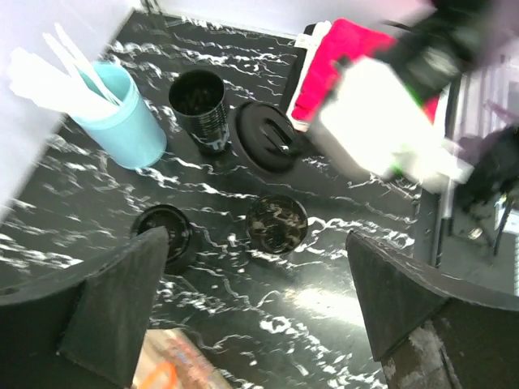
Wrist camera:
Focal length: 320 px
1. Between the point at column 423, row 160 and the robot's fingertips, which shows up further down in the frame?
The robot's fingertips
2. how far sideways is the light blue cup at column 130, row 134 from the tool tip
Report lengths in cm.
21 left
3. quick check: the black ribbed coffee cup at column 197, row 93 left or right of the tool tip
left
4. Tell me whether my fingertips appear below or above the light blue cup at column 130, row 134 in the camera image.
Below
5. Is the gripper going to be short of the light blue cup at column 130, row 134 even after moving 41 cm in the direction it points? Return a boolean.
False
